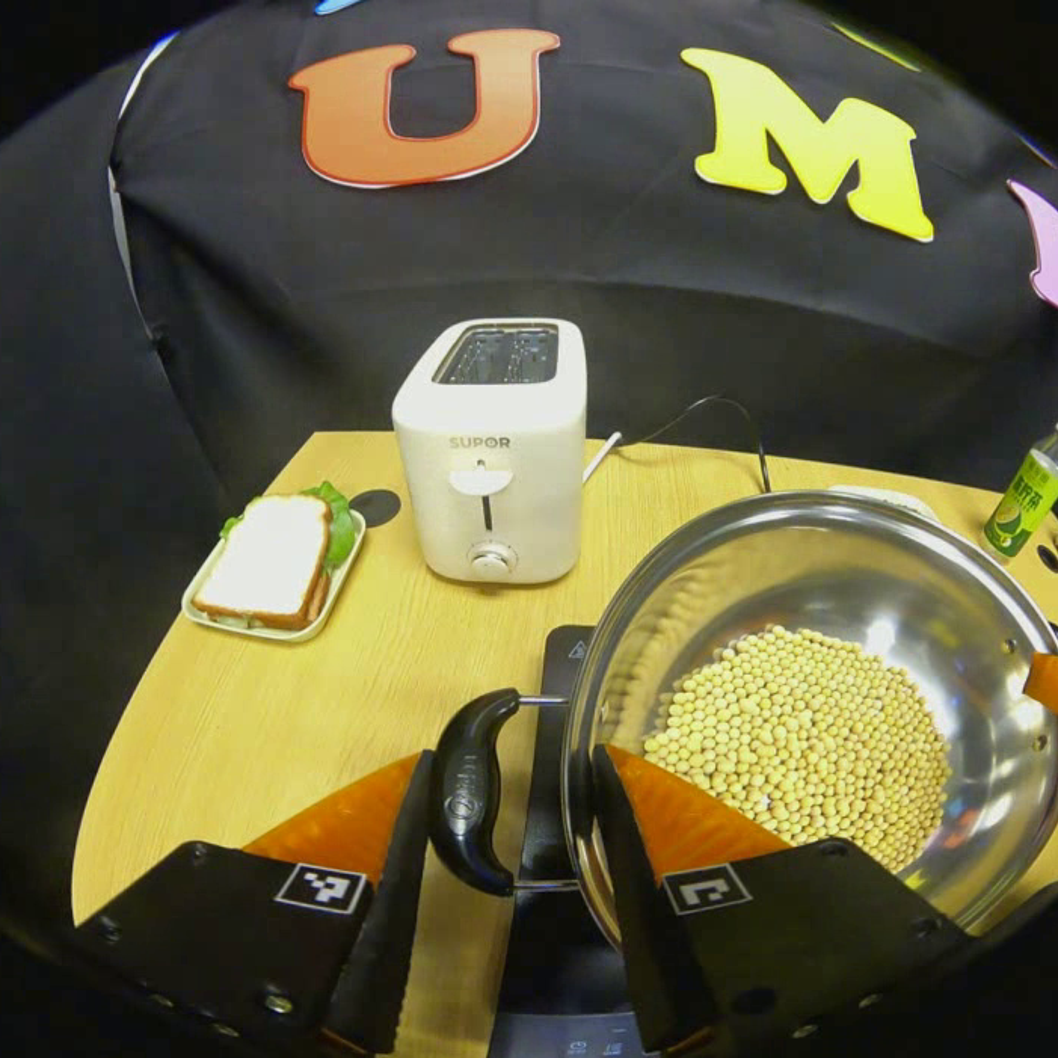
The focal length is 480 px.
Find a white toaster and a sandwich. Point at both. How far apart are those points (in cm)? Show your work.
White toaster: pixel (488, 453), depth ~ 25.5 cm
Sandwich: pixel (273, 562), depth ~ 30.9 cm
Gap across the image ~ 17.4 cm
Depth gap = 30.9 - 25.5 = 5.4 cm
Distance = sqrt(gap across the image**2 + depth gap**2) = sqrt(17.4**2 + 5.4**2) = 18.2 cm
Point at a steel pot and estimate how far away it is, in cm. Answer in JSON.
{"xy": [897, 572], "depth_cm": 21.3}
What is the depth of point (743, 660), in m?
0.23
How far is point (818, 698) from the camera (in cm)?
21.3
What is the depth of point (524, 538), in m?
0.31
